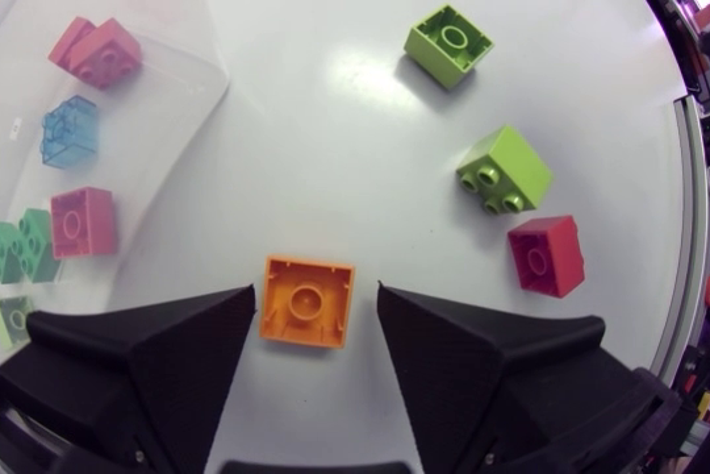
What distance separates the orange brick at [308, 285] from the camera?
10.7cm from the camera.
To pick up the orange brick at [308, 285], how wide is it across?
It measures about 3.2cm.
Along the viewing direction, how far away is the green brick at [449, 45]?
Close to 11.0cm.
